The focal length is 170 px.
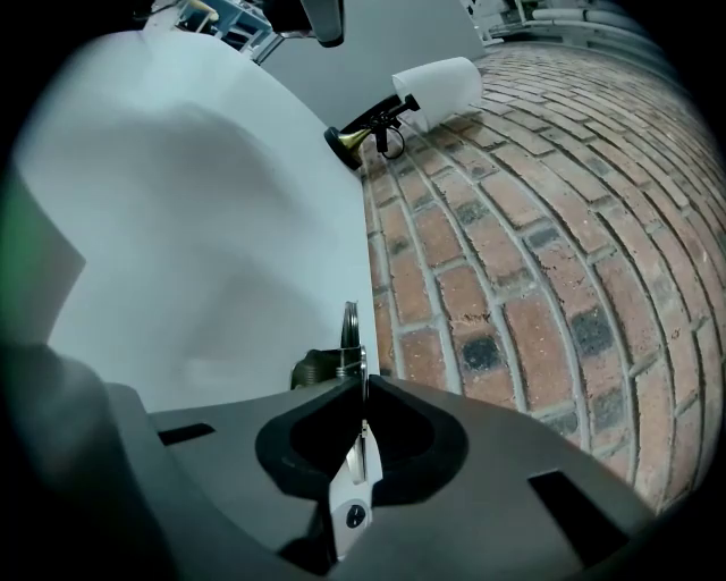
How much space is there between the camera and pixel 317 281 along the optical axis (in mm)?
166

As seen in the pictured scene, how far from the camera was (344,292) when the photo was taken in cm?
19.7

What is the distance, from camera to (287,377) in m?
0.106

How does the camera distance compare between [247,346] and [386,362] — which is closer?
[247,346]

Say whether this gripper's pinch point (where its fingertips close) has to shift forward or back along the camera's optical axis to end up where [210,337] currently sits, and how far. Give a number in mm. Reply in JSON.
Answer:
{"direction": "back", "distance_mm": 30}

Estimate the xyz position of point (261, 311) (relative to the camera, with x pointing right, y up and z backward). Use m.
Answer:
(-0.072, -0.015, -0.109)

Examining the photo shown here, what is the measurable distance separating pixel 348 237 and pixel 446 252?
0.463 ft

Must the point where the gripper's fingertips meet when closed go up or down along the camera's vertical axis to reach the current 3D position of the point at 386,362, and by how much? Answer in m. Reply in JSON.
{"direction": "down", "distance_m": 0.038}

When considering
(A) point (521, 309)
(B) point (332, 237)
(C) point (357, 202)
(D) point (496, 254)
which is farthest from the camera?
(C) point (357, 202)

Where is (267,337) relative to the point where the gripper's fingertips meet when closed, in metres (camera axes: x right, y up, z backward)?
(-0.060, 0.020, 0.000)

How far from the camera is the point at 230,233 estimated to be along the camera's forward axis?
4.13 inches

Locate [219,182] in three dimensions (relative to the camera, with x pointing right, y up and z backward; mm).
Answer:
(-121, 90, -103)

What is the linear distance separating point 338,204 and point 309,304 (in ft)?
0.632

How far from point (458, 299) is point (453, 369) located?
3.04 inches

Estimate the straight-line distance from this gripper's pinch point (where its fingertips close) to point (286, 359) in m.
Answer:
0.049

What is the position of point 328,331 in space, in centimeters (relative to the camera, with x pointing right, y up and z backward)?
(-3.4, -3.9, -15.5)

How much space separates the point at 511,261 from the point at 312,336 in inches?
8.62

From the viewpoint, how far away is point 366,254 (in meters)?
0.282

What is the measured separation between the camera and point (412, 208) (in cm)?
27.6

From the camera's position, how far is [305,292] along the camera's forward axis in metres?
0.149

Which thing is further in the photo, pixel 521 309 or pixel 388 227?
pixel 388 227

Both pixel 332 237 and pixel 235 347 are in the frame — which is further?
pixel 332 237

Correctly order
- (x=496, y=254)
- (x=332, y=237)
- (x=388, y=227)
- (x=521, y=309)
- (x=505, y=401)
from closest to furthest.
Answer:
(x=505, y=401), (x=521, y=309), (x=496, y=254), (x=332, y=237), (x=388, y=227)

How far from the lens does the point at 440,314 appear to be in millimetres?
187

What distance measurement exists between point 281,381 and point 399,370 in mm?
135

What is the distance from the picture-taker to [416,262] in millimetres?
232

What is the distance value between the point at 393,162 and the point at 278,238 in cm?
39.4
